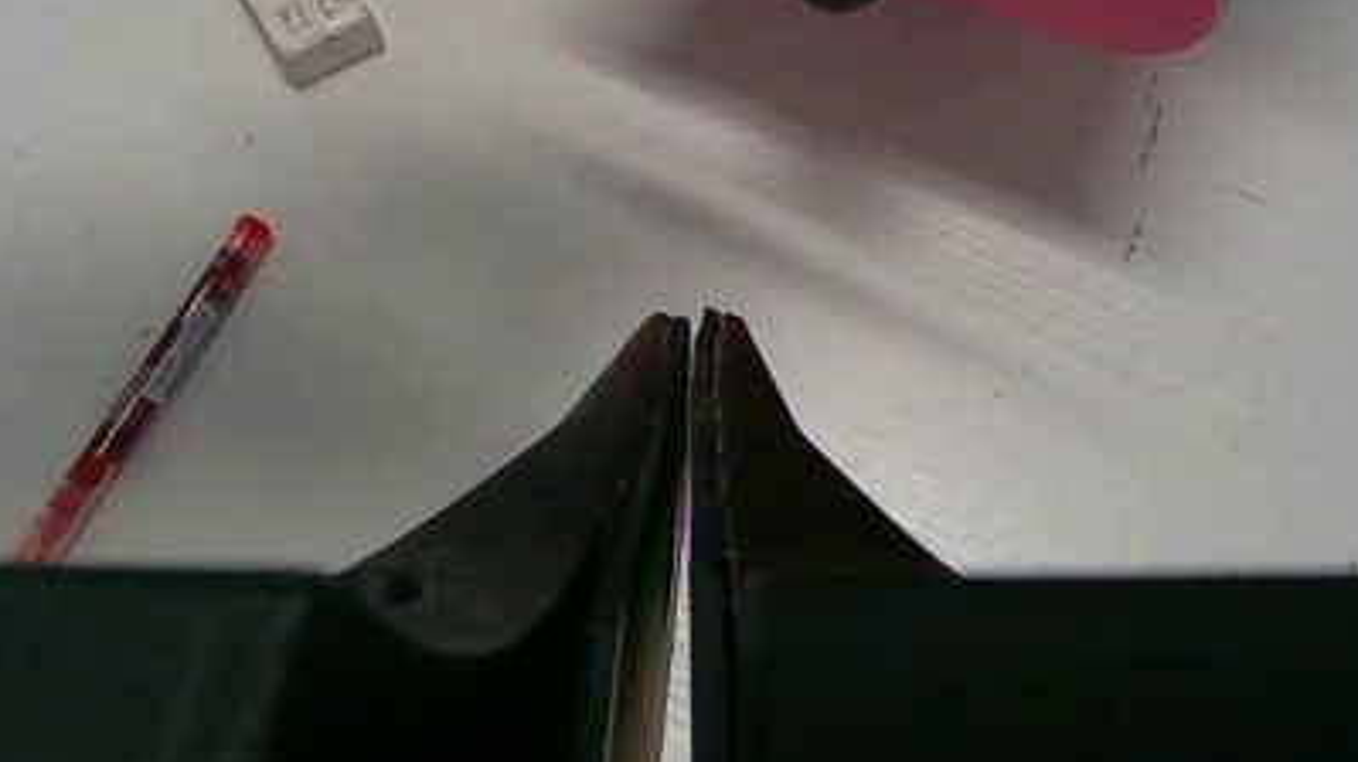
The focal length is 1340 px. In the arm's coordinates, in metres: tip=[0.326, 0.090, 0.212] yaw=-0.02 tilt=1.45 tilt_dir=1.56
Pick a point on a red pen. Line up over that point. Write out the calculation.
Red pen: pixel (171, 358)
Spot straight below the gripper: (741, 715)
Error right in the image ≈ -0.155 m
Error up in the image ≈ 0.089 m
Image right, in the arm's axes = (cos(yaw), sin(yaw)) = (cos(-0.02), sin(-0.02)) = (1.000, -0.020)
Image up, in the arm's axes = (-sin(yaw), cos(yaw)) = (0.020, 1.000)
Move = error right × image right + error up × image up = -0.155 × (1.000, -0.020) + 0.089 × (0.020, 1.000) = (-0.153, 0.092) m
Target = tip + move = (0.326, 0.090) + (-0.153, 0.092) = (0.173, 0.182) m
Length of the move = √((-0.153)² + 0.092²) = 0.179 m
Already lined up (within 0.02 m)? 0.179 ≥ 0.02, so no
